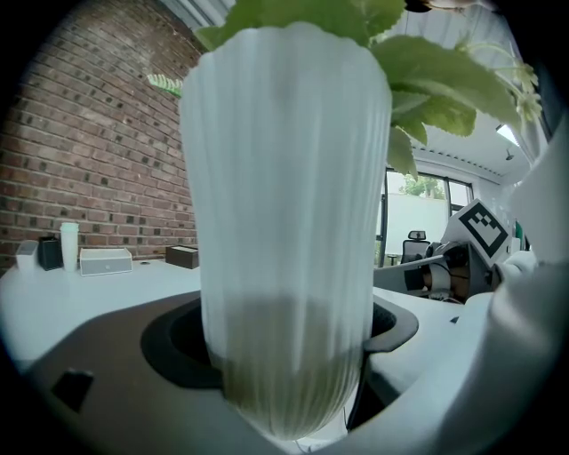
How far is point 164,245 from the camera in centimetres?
72.2

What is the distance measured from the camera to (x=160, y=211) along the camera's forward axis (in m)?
0.678

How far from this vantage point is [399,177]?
2.351 meters

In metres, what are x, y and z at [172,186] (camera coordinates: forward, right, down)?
(0.731, -0.765, -0.273)

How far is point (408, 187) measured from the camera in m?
2.276

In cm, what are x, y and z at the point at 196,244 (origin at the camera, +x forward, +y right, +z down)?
(97.1, -72.4, 15.0)

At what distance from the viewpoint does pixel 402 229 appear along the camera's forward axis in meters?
2.279

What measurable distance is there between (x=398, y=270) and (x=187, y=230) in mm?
1160

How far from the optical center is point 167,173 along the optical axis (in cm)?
68.1

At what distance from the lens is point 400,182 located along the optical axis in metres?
2.344

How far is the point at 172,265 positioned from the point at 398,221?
349.6 centimetres

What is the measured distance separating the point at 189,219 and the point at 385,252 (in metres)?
3.225

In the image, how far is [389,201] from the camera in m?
2.422

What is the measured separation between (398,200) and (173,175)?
358.4 cm
